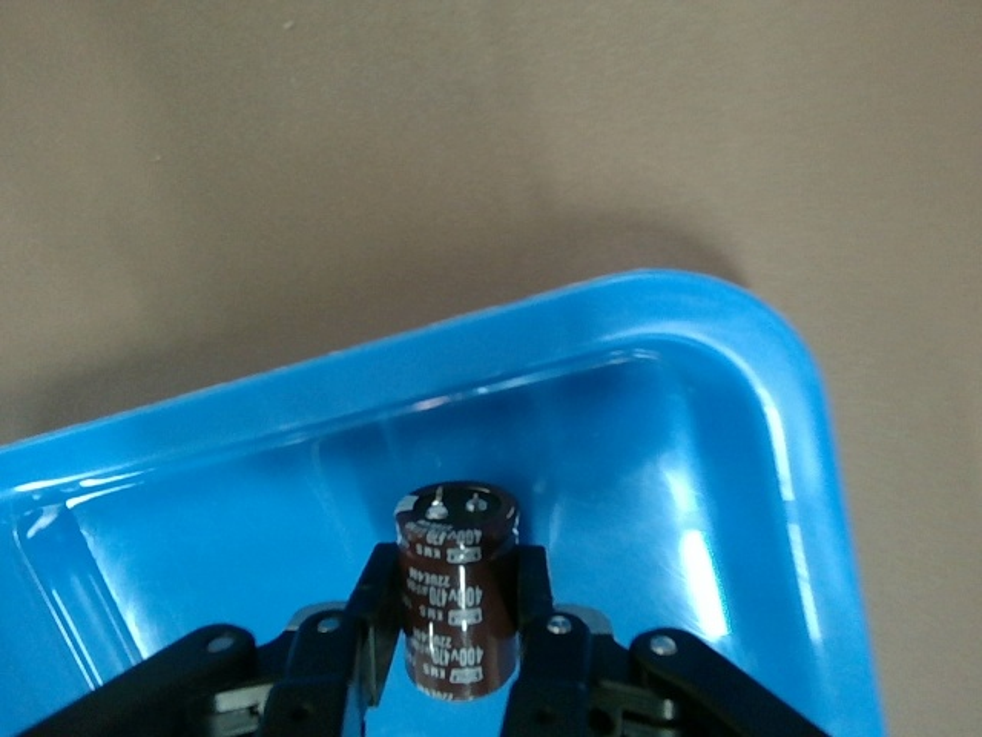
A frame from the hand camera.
The dark brown capacitor less wide than 1 centimeter?
Answer: No.
How far does the camera sit from the dark brown capacitor, in centimeters?
Answer: 13.3 centimeters.
Quick one: depth of the blue tray, in centimeters?
Answer: 12.9 centimeters.
What would the dark brown capacitor measure tip to tip, in centimeters?
Answer: 5.0 centimeters.
What's the distance between the dark brown capacitor at pixel (456, 591) and the blue tray at pixel (767, 461), in centimeters?
Answer: 7.4 centimeters.
